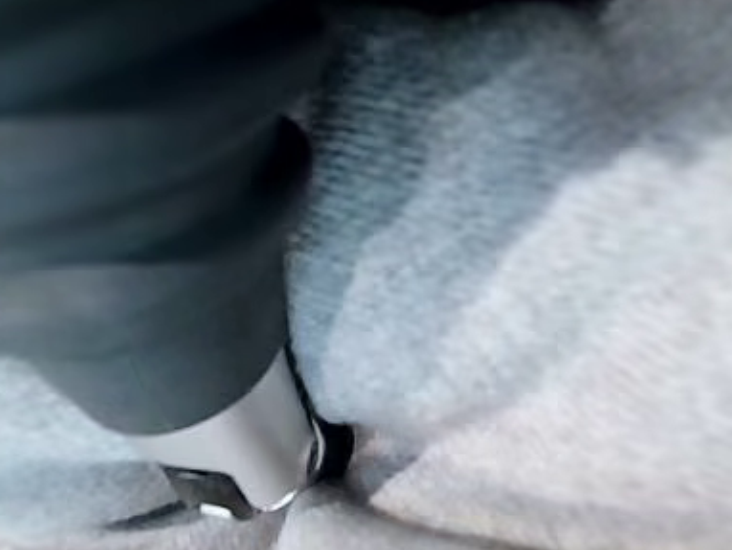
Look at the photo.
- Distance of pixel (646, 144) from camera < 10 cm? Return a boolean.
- True
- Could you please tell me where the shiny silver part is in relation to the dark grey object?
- The shiny silver part is at the lower end of the dark grey object.
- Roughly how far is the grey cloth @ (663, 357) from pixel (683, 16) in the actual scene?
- About 3.7 cm
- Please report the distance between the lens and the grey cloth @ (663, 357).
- About 6.0 cm
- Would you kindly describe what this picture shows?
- It is a blurry close-up of a dark grey object with a silver end against soft, light grey fabric.
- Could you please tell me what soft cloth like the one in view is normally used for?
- Making clothes, covers or blankets.
